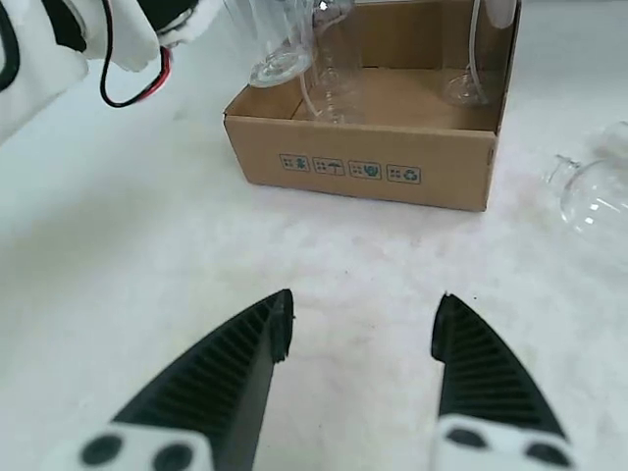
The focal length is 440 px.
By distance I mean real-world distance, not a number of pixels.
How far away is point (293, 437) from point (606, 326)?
153 mm

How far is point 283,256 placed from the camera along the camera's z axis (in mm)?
272

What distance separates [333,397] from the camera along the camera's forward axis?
20.9 cm

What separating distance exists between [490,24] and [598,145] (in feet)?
0.355

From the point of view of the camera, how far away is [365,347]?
22.3 cm

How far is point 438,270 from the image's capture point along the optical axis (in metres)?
0.247

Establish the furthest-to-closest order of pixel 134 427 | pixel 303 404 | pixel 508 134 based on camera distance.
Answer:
pixel 508 134
pixel 303 404
pixel 134 427

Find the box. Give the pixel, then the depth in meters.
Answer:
[373, 162], 0.253 meters

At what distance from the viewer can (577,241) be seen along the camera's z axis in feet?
0.787

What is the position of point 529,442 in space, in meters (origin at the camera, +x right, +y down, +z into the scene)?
(0.035, 0.035, 0.076)

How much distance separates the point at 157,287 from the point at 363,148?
5.88 inches

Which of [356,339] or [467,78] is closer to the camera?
[356,339]

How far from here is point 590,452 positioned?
173mm

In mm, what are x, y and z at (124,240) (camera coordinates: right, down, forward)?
(-137, 3, 306)

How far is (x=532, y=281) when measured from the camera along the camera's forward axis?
23.0 centimetres

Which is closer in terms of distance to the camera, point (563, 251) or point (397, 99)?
point (563, 251)

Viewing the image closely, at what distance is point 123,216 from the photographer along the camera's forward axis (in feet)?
1.068

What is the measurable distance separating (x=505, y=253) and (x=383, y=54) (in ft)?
0.705
